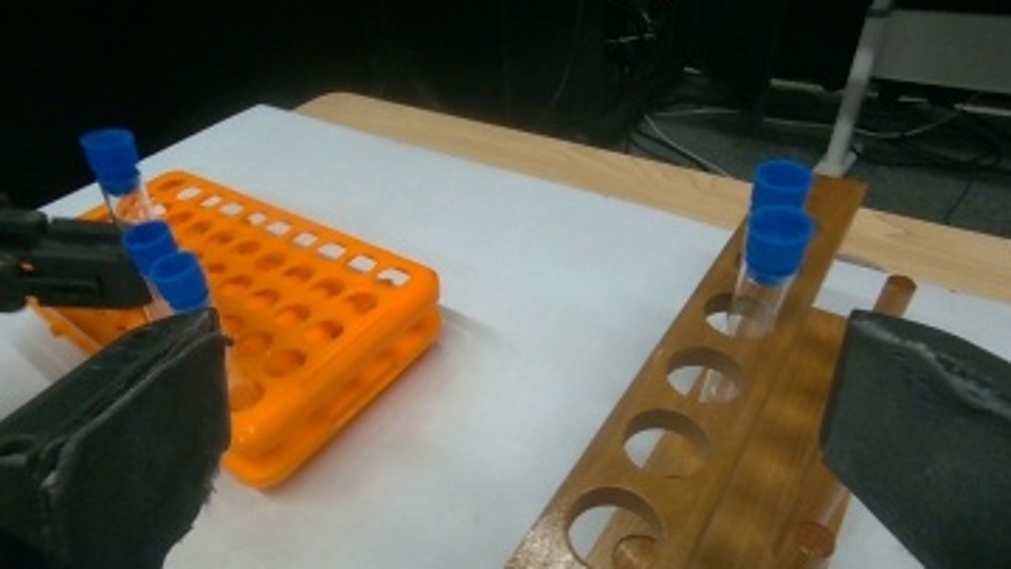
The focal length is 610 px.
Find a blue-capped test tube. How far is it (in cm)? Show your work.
Pixel: (111, 150)
Opposite edges: (104, 130), (134, 221)
Size in pixels = √((134 − 104)² + (221 − 130)²) = 96 px
True size ≈ 3.2 cm
Depth = focal length × true size ÷ size in pixels = 610 × 3.2 ÷ 96 = 20.3 cm
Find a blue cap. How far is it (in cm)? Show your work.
Pixel: (778, 223)
Opposite edges: (774, 284), (782, 205)
Size in pixels = √((782 − 774)² + (284 − 205)²) = 79 px
True size ≈ 2.2 cm
Depth = focal length × true size ÷ size in pixels = 610 × 2.2 ÷ 79 = 17.0 cm
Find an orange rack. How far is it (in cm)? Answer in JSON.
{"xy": [328, 302], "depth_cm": 28.7}
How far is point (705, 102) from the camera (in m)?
1.964
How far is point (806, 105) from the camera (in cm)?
187.5
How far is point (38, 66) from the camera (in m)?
0.945
